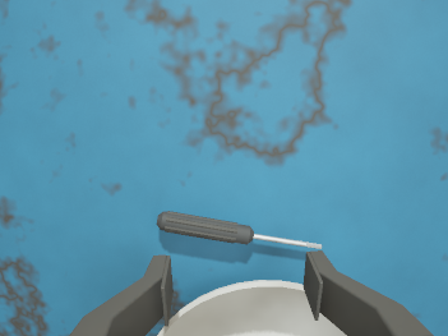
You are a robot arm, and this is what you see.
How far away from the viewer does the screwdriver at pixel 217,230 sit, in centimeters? 22.0 centimeters
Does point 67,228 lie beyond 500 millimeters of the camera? Nope
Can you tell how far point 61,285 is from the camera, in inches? 9.4 inches
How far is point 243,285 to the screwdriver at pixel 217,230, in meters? 0.033 meters
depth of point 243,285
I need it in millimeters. 206 millimeters
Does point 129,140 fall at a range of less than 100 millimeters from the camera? Nope
